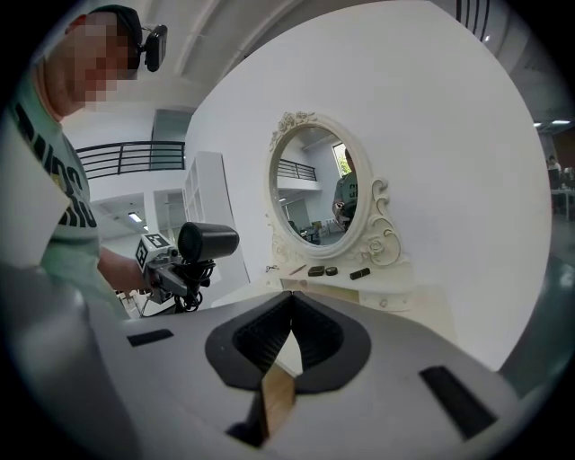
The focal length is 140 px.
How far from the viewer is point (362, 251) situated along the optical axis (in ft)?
1.577

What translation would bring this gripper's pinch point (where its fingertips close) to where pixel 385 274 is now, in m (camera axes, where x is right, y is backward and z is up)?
(0.346, -0.298, -0.112)

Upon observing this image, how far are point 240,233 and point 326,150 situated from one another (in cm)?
97.2

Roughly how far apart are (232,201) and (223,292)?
821mm

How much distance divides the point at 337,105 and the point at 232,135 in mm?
977

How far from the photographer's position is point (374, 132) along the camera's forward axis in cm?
38.2

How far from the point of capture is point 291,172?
691 millimetres

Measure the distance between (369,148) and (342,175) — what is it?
14.6 cm

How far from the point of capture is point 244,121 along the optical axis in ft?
2.852

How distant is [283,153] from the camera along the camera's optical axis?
2.282 ft

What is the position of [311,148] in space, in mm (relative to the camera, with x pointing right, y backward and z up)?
(105, -585, 372)

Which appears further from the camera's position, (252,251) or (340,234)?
(252,251)

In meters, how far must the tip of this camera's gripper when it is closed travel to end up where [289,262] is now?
0.680

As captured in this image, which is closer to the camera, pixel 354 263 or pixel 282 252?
pixel 354 263

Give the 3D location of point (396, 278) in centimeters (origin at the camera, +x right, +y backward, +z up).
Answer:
(35.0, -36.0, -16.8)

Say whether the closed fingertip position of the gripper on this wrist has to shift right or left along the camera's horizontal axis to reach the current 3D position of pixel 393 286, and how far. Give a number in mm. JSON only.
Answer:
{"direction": "right", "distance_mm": 326}

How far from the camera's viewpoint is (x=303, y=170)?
645 mm

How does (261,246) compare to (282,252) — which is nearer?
(282,252)

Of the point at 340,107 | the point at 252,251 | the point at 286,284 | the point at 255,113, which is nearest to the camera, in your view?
the point at 340,107

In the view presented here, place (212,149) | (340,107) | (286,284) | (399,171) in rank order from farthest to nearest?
(212,149) → (286,284) → (340,107) → (399,171)

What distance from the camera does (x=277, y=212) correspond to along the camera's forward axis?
762 millimetres

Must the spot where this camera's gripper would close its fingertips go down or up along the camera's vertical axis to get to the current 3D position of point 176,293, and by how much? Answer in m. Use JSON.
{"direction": "down", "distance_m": 0.078}

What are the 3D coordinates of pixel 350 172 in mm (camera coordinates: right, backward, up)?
(238, -477, 210)

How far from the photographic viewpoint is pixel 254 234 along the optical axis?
1.023 metres

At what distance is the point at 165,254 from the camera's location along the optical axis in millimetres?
264

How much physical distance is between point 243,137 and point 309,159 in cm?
66.3

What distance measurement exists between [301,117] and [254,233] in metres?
0.804
